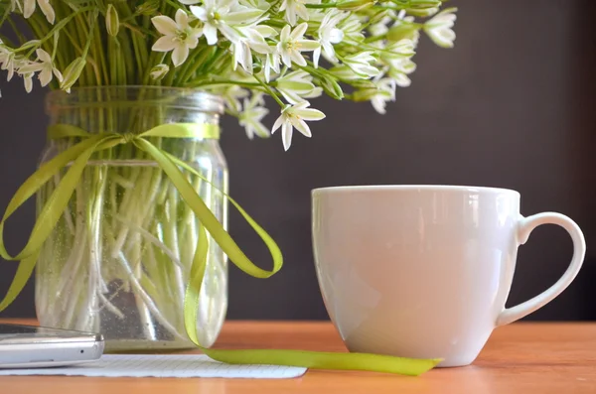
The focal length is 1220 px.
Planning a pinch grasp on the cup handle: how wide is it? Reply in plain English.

It measures about 30 mm.

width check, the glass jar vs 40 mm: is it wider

Yes.

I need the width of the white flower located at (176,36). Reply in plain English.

Around 23 mm, I'd say.

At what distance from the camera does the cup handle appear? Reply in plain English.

Around 557 mm.

